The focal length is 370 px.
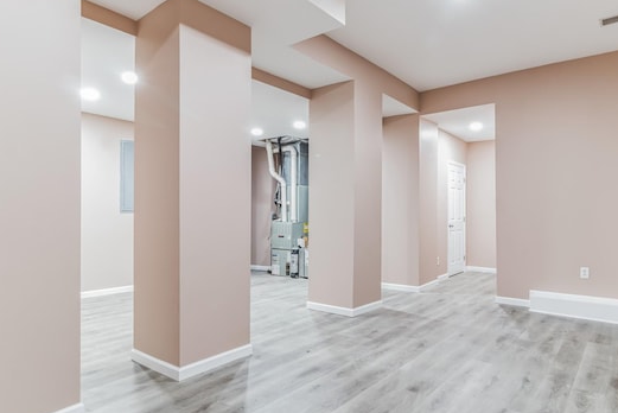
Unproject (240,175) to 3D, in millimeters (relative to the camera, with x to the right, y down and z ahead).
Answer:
(-543, -246, 3028)

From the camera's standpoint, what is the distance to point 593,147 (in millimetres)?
4121

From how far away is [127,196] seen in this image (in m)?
5.99

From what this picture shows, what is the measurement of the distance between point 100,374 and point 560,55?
5.47 m

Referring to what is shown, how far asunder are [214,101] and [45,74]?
3.44 feet

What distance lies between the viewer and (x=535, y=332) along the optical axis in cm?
348

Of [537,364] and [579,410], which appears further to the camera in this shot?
[537,364]

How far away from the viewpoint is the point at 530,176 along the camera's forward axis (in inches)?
179

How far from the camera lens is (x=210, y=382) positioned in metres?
2.53

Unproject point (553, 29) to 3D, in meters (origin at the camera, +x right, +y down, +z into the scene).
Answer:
(2.41, -1.74, 3.61)

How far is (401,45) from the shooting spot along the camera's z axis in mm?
4075

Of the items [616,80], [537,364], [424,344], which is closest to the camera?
[537,364]

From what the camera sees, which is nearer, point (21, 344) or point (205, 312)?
point (21, 344)

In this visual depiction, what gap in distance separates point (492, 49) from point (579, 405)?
11.7 ft

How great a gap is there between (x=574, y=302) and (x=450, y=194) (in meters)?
3.15

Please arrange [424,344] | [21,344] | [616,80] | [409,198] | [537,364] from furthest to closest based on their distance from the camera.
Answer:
[409,198] > [616,80] > [424,344] > [537,364] > [21,344]

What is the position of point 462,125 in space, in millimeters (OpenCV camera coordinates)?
(2572, -1353, 6150)

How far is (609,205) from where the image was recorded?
4.00m

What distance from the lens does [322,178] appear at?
454cm

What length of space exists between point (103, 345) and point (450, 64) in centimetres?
476

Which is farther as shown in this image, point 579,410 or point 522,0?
point 522,0

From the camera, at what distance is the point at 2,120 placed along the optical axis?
1.92 metres

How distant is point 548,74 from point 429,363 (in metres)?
3.84
